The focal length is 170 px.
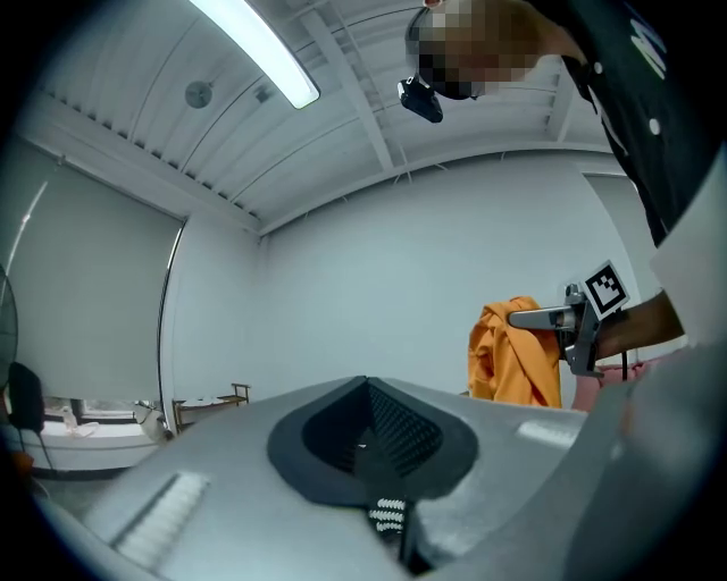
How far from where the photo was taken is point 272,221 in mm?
1951

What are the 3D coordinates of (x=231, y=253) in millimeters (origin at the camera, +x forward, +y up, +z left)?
(1705, 451, 1590)

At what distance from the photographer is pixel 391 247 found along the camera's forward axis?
143.9 centimetres

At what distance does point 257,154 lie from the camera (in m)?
1.198

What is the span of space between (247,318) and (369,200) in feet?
6.335

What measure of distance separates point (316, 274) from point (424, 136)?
5.531 feet

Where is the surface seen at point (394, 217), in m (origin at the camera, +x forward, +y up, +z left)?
(1.492, 0.686, -0.270)

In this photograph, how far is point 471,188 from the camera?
4.116ft

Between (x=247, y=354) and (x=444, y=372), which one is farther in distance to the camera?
(x=247, y=354)

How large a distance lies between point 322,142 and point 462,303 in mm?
1792

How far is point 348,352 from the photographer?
4.544 feet

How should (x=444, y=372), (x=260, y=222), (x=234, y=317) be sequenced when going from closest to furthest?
(x=444, y=372) → (x=234, y=317) → (x=260, y=222)

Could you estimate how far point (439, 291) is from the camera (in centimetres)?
121.3

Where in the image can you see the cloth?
(518, 353)

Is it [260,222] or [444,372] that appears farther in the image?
[260,222]

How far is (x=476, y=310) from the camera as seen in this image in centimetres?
107.8

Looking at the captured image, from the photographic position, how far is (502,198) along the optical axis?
113.1cm

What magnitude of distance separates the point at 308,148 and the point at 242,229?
1.344 metres
